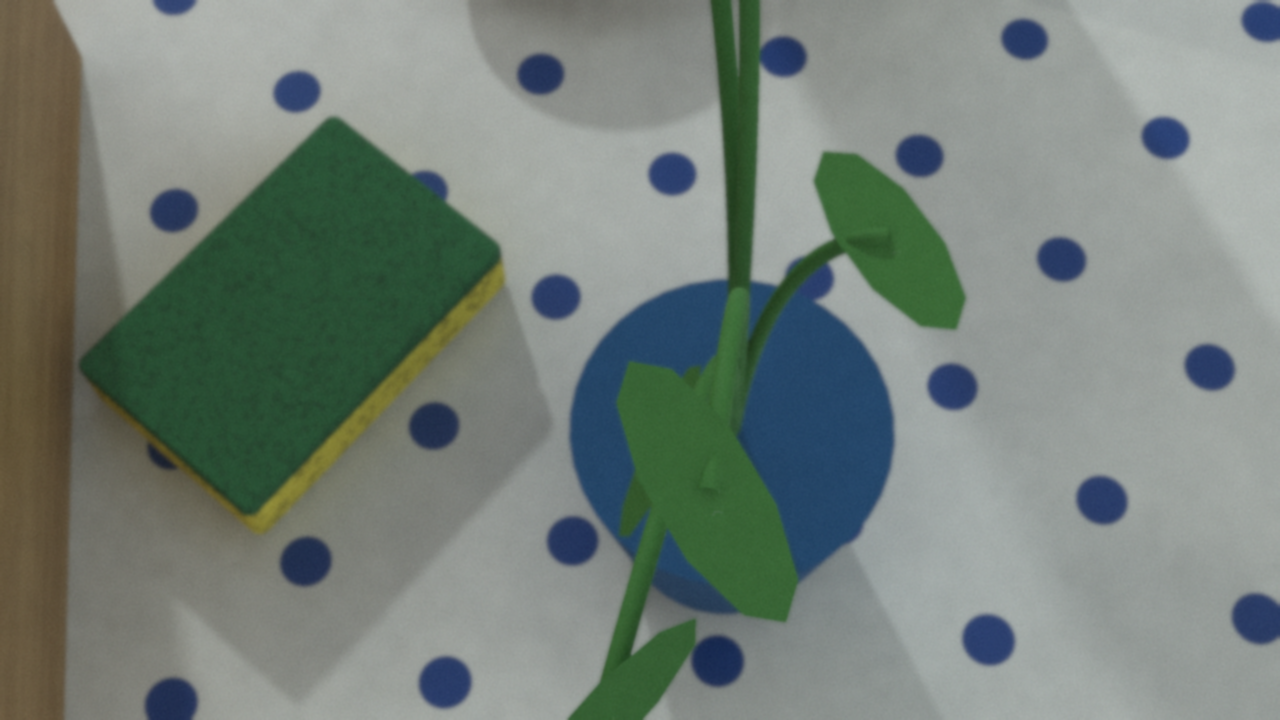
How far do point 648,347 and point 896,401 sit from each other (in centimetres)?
10.7

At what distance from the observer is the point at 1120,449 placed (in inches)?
24.47

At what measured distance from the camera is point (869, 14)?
2.223ft

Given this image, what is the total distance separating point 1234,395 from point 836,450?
0.507ft

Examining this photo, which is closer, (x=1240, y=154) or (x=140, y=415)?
(x=140, y=415)

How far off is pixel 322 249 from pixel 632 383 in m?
0.294

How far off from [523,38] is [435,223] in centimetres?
8.5

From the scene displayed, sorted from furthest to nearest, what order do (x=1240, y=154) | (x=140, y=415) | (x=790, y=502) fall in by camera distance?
(x=1240, y=154) → (x=140, y=415) → (x=790, y=502)

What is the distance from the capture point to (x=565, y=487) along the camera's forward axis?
0.619 meters

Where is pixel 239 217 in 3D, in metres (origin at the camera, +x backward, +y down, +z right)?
(-0.625, -0.043, -0.120)

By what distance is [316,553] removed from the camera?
0.612m

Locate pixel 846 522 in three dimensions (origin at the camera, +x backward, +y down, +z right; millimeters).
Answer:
(-534, 42, 53)

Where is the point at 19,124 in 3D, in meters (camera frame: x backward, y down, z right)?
(-0.593, -0.067, -0.176)

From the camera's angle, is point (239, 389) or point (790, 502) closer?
point (790, 502)

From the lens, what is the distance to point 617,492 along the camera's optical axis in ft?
1.764

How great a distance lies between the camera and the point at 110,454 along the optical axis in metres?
0.624

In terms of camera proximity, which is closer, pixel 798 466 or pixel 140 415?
pixel 798 466

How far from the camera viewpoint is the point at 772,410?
54.6 cm

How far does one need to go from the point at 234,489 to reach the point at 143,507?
0.040 metres

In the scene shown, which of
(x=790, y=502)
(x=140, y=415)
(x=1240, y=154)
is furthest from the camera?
(x=1240, y=154)

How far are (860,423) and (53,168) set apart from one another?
0.848ft

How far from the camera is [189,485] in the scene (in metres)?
0.620

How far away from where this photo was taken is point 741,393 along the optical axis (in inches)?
20.10
